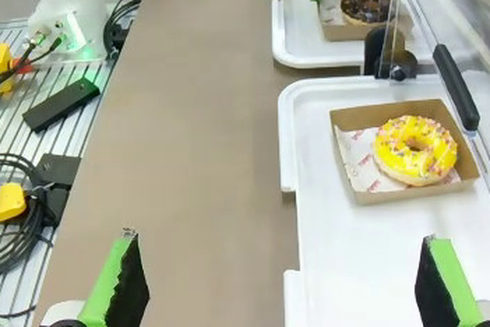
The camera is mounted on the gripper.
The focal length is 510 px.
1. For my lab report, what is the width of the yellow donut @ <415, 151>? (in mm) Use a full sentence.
The estimated width of the yellow donut @ <415, 151> is 93 mm.
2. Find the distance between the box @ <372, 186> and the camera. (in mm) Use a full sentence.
The distance from the camera to the box @ <372, 186> is 530 mm.
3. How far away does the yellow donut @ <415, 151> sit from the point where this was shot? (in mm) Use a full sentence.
Relative to the camera, the yellow donut @ <415, 151> sits at a depth of 540 mm.
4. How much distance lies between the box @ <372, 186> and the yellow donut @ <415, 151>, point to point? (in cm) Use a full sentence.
The distance separating the box @ <372, 186> and the yellow donut @ <415, 151> is roughly 6.4 cm.
